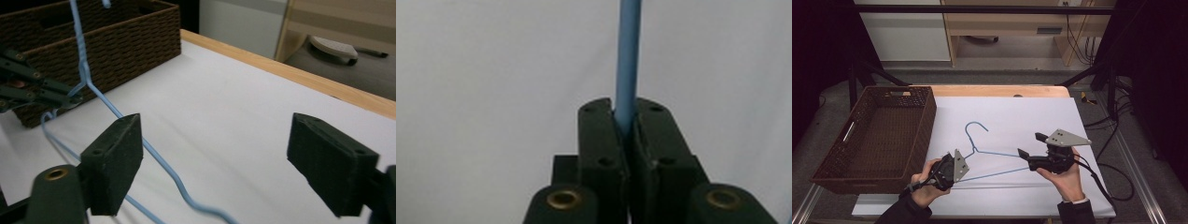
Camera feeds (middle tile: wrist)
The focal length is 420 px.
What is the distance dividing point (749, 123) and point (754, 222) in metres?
0.14

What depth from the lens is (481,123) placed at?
282 mm

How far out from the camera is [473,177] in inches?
10.51

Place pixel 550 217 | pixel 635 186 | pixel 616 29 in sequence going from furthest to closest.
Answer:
pixel 616 29
pixel 635 186
pixel 550 217

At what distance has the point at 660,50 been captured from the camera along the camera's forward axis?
239mm

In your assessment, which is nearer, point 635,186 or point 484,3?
point 635,186

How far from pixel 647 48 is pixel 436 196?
6.65 inches

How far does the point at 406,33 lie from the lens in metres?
0.36

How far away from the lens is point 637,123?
98 millimetres

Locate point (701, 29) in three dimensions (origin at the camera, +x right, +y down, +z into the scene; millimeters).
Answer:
(59, -46, 232)

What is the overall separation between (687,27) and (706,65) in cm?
2.8

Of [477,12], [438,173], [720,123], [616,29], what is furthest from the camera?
[477,12]

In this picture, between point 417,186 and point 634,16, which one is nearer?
point 634,16

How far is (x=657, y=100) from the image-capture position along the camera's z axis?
228mm

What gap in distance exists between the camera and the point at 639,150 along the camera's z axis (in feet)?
0.29

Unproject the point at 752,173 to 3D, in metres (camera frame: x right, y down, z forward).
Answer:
(0.072, 0.028, 0.192)

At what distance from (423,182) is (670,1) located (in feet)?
0.67

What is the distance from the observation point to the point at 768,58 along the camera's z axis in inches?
8.23

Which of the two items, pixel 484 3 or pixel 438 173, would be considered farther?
pixel 484 3

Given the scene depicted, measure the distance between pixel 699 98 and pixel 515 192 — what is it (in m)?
0.12

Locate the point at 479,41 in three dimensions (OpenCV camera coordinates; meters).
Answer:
(-0.088, -0.054, 0.315)

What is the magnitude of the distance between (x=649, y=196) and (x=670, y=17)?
0.18m

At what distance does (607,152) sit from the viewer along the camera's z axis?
8.4 cm
